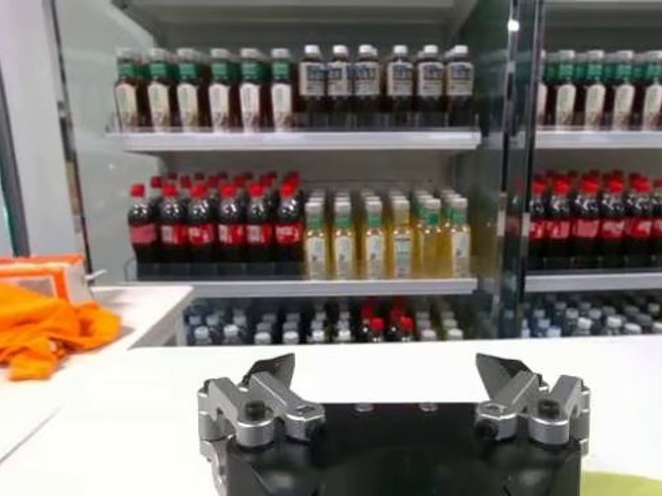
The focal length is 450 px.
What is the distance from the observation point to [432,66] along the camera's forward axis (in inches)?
40.74

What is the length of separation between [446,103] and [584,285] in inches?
22.40

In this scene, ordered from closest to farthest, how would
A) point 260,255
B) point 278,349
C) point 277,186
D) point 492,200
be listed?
point 278,349 → point 492,200 → point 260,255 → point 277,186

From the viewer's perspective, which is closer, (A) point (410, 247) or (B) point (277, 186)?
(A) point (410, 247)

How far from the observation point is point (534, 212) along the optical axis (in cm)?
107.5

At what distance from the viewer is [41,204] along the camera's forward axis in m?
1.659

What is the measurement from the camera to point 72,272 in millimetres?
724

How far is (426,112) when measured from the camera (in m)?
1.065

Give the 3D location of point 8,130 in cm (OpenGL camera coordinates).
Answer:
(-112.2, 41.1, -162.6)

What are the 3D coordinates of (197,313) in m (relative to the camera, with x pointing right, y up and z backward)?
(-0.372, -0.184, -1.273)

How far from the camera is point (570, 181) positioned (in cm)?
113.6

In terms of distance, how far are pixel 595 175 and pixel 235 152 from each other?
1032mm

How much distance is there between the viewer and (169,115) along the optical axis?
106.8cm

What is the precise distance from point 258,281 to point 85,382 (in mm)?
588

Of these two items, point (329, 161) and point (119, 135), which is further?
point (329, 161)

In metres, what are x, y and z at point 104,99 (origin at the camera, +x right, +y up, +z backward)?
(-0.536, 0.354, -1.094)

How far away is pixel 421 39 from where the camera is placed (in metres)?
1.303

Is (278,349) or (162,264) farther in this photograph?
(162,264)

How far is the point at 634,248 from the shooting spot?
1.086m

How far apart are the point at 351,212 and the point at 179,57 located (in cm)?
53.9

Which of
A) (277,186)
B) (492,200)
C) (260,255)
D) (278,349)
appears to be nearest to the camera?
(278,349)

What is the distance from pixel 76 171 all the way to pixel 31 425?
67.0cm

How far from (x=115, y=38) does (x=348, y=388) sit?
107.1 centimetres
